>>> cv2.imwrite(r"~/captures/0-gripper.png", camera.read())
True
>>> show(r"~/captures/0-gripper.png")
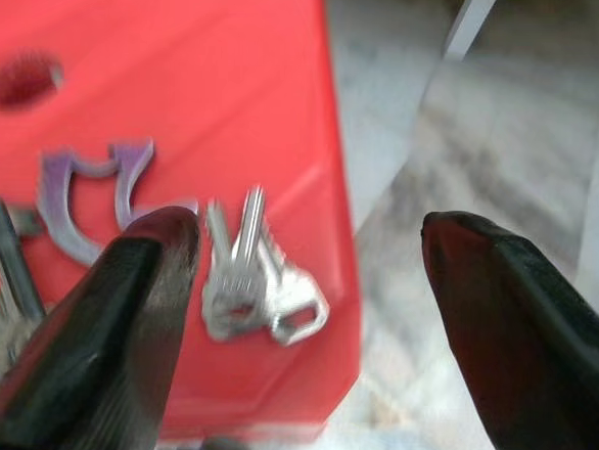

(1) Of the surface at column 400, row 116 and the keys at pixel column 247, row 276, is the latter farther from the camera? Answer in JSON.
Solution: {"estimate": false}
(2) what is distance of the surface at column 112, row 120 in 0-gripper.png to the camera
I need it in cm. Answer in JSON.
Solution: {"estimate_cm": 15.0}
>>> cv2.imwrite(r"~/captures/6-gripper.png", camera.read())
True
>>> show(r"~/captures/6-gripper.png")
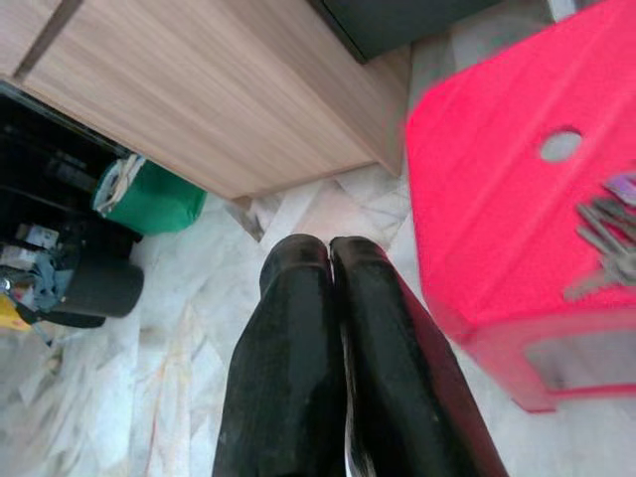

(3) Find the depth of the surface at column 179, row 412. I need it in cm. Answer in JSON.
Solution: {"estimate_cm": 120.5}
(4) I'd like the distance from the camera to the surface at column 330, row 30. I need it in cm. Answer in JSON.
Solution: {"estimate_cm": 81.8}
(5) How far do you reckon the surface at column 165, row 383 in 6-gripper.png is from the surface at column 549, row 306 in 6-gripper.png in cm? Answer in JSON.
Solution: {"estimate_cm": 129.7}
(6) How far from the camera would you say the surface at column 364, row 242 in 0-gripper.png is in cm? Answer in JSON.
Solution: {"estimate_cm": 62.8}
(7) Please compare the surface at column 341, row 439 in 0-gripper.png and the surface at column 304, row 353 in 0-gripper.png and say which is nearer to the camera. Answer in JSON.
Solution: {"estimate": "surface at column 304, row 353 in 0-gripper.png"}
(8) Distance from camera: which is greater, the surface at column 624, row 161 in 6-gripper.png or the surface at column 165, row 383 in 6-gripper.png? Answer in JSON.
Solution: {"estimate": "surface at column 165, row 383 in 6-gripper.png"}
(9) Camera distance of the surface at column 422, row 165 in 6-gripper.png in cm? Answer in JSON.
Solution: {"estimate_cm": 39.6}
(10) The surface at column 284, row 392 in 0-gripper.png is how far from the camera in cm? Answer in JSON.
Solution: {"estimate_cm": 12.4}
